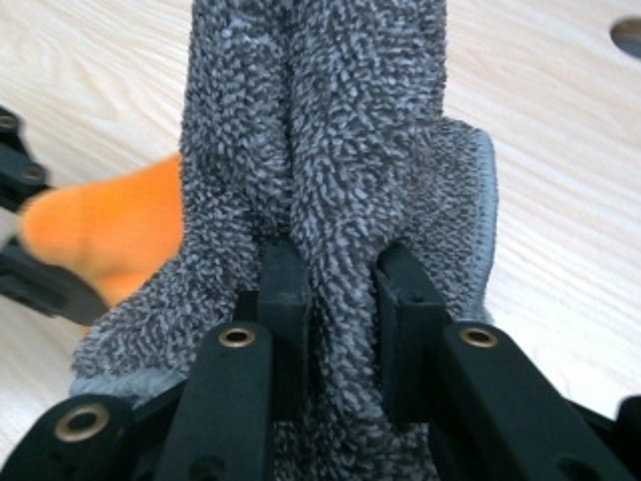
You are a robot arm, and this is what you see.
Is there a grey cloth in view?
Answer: Yes
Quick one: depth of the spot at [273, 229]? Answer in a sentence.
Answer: It's roughly 9.3 cm from the lens.
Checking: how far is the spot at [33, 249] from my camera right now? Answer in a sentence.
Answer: I'd estimate 12.3 cm.
